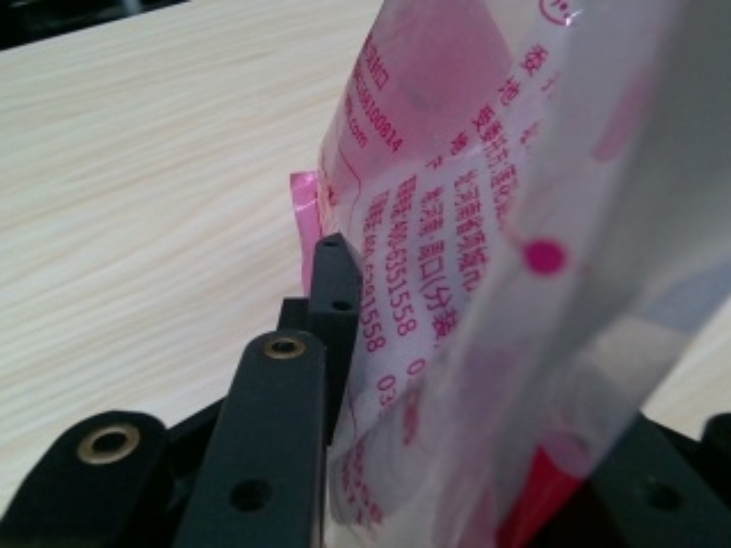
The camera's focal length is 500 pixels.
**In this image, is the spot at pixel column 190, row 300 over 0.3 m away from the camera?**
no

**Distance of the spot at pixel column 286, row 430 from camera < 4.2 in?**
yes

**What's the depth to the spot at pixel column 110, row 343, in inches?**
The spot at pixel column 110, row 343 sits about 7.5 in away.

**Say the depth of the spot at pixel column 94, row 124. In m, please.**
It's 0.282 m away.

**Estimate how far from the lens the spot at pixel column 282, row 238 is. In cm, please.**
Looks like 22.2 cm.

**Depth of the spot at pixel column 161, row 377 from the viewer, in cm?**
Approximately 18.1 cm.

